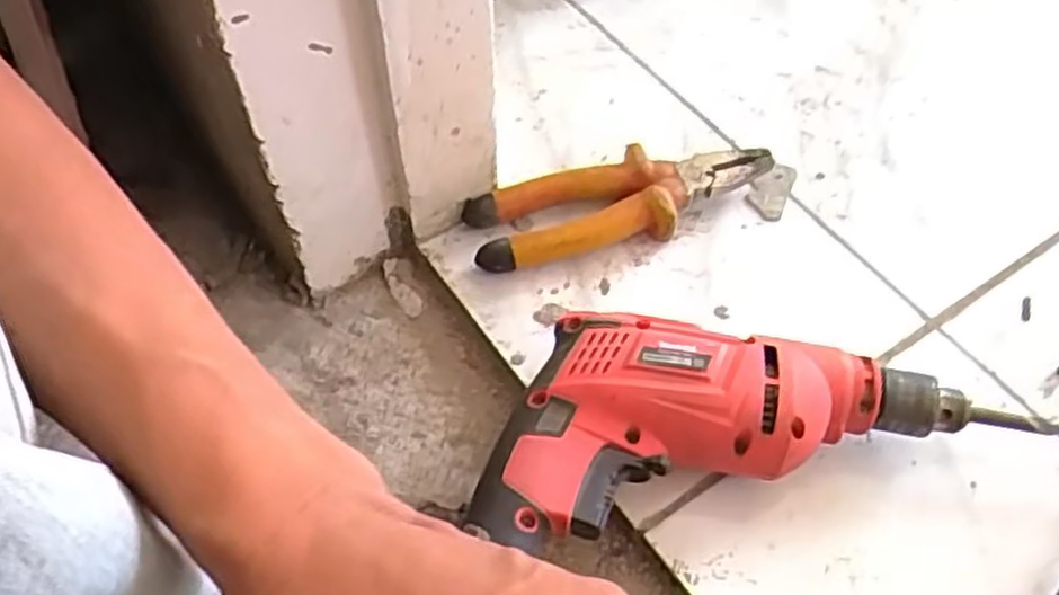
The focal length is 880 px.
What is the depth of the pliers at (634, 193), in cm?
54.6
